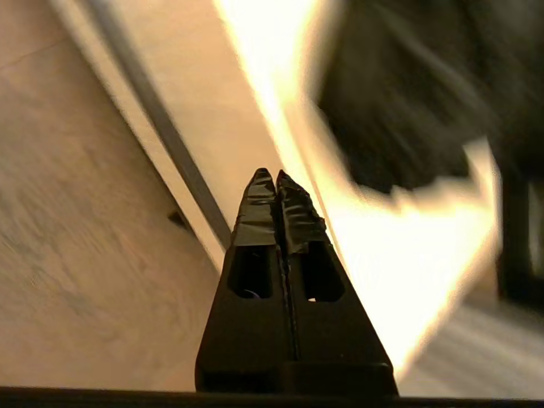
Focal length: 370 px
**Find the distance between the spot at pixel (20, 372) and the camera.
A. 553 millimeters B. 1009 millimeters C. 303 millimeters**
A

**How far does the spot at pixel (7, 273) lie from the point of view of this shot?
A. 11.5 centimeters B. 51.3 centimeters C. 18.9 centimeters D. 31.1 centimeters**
B

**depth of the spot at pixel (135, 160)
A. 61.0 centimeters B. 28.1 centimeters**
A

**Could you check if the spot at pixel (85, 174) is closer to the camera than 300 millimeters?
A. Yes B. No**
B

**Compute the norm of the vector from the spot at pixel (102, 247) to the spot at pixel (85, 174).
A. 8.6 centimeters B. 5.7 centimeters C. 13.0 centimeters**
C

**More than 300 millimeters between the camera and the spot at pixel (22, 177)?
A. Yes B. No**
A

